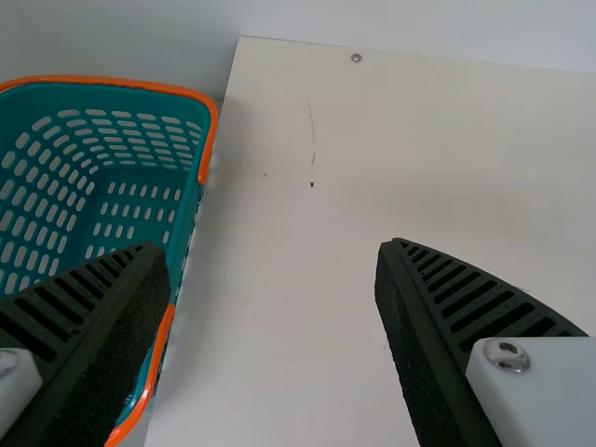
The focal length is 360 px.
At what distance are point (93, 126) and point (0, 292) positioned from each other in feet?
0.704

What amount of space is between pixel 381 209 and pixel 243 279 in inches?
6.81

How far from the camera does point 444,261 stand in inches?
4.02

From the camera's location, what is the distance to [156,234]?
50.5cm

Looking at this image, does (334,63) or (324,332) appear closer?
(324,332)

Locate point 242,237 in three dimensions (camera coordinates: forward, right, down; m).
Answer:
(0.399, -0.061, 0.021)

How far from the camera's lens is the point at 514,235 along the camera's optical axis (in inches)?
16.01

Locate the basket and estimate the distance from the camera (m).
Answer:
[112, 82], 0.400 m

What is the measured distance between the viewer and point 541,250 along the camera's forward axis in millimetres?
400

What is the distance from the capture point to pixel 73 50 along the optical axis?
53.5cm

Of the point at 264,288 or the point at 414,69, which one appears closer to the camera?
the point at 264,288

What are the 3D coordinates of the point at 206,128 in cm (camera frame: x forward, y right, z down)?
(35.9, -9.1, -8.8)

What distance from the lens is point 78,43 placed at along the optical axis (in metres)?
0.524

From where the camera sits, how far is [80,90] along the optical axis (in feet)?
1.315

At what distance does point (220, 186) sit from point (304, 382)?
0.749 ft

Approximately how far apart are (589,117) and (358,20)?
326 millimetres

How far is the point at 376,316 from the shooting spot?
0.371m

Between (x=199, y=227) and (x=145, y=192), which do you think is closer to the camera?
(x=199, y=227)
